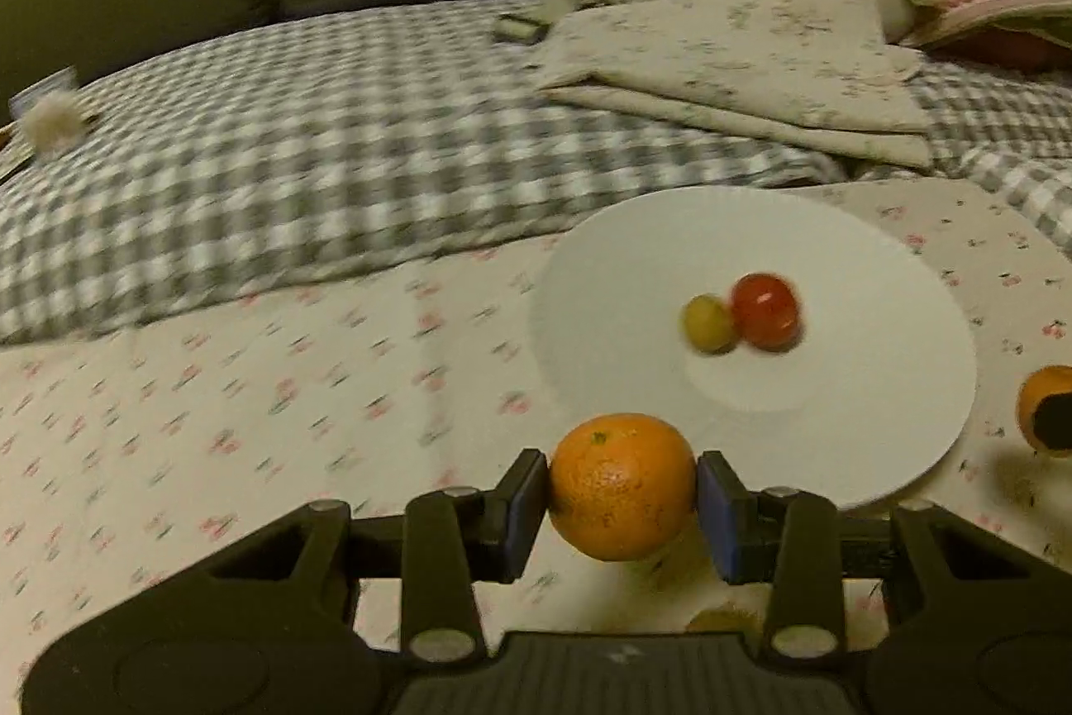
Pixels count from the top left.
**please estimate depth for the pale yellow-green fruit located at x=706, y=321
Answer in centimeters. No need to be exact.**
29 centimeters

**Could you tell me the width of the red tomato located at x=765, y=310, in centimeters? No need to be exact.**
3 centimeters

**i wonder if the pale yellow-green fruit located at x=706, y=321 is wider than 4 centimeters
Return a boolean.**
false

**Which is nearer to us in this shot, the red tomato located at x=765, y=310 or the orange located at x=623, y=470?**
the orange

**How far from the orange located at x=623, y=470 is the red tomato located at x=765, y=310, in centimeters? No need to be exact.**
17 centimeters

